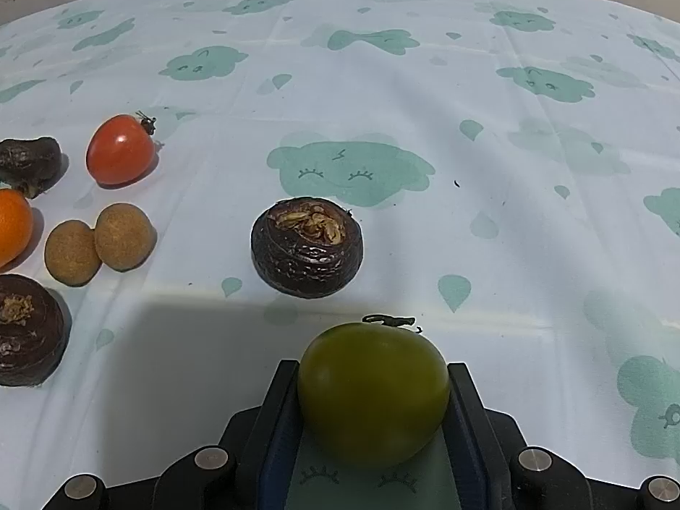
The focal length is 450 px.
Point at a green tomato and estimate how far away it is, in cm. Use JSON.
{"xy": [374, 384], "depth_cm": 9.8}
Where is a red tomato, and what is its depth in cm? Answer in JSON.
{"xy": [121, 153], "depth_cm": 17.2}
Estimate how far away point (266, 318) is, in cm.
14.3
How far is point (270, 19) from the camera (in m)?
0.316
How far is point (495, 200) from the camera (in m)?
0.180
